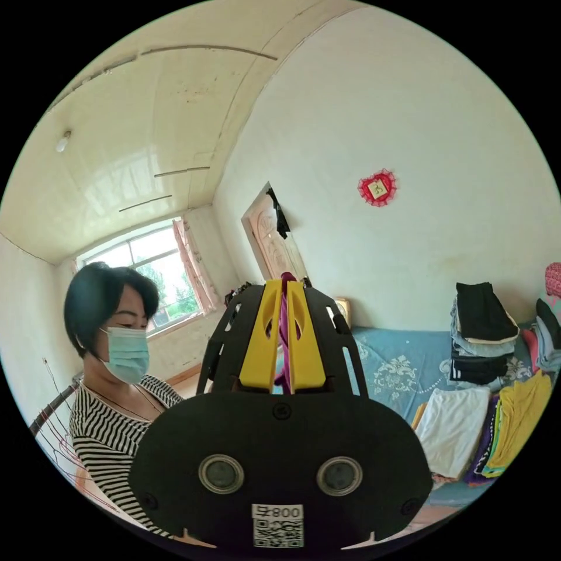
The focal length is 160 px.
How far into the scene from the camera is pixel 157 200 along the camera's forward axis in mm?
2312

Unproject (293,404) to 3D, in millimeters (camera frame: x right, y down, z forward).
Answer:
(4, 40, 47)

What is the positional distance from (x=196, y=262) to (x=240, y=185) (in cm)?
188.7

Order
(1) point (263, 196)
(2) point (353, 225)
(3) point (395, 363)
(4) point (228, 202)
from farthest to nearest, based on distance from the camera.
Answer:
1. (4) point (228, 202)
2. (1) point (263, 196)
3. (2) point (353, 225)
4. (3) point (395, 363)

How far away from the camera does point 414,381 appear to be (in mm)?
694

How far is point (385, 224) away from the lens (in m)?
1.047

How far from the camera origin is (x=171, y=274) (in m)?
3.228

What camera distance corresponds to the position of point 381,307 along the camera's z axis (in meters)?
1.303

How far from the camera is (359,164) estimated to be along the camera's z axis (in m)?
0.982

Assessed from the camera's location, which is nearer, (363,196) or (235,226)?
(363,196)

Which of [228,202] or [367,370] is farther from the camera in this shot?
[228,202]

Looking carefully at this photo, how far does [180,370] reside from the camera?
2.936m

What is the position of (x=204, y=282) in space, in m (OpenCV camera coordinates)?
(-1.682, -0.092, 3.325)

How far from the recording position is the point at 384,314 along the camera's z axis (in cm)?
129.5

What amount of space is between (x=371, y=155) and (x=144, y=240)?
438.7 centimetres

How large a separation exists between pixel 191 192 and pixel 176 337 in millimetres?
2994

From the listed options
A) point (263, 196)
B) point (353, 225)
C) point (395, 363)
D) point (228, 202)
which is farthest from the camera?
point (228, 202)

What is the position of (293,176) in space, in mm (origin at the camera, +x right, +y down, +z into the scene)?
(115, -1144, 1483)

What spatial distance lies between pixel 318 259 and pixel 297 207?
596 mm

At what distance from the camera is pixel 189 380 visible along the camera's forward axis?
289.1 centimetres

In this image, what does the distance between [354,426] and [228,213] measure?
3.459 meters

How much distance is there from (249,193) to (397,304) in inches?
92.94

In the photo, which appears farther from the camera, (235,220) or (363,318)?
(235,220)
